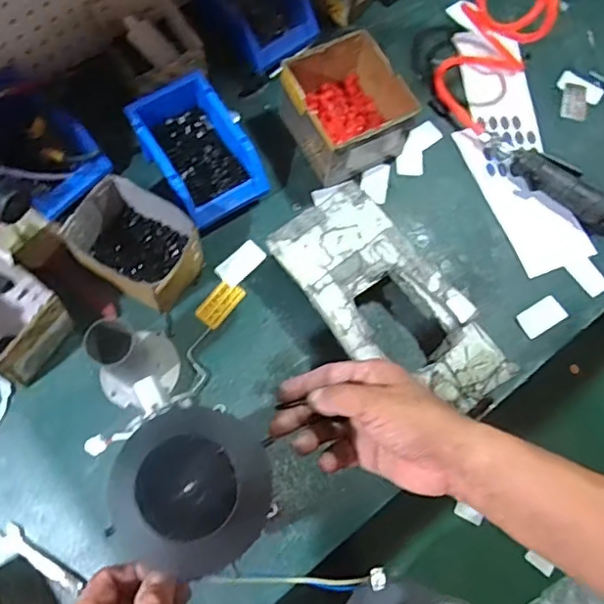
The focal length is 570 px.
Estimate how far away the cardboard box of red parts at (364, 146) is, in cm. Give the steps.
Edges: (311, 48), (382, 163)
True size ≈ 18.5 cm
Apparent size = √((382 − 311)² + (163 − 48)²) = 135 px
Distance from the camera = focal length × true size ÷ apparent size = 570 × 18.5 ÷ 135 = 78.1 cm
